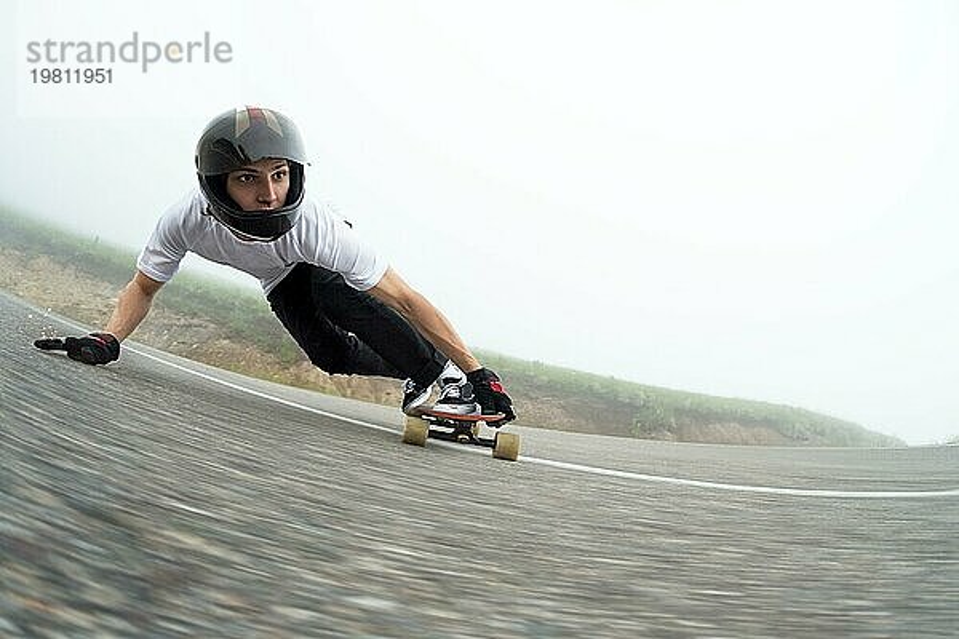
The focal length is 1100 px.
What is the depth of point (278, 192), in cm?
235.7
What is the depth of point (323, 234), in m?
2.491
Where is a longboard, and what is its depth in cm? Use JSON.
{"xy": [459, 432], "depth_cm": 254.9}
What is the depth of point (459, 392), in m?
2.669
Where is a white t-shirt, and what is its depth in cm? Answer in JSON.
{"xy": [259, 257], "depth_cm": 258.3}
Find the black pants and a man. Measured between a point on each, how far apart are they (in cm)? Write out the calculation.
Black pants: pixel (350, 328), depth ~ 273.3 cm
Man: pixel (299, 270), depth ~ 272.2 cm
Difference in the image plane ~ 18.9 cm
Depth difference = 273.3 - 272.2 = 1.1 cm
Distance = sqrt(difference in the image plane**2 + depth difference**2) = sqrt(18.9**2 + 1.1**2) = 18.9 cm
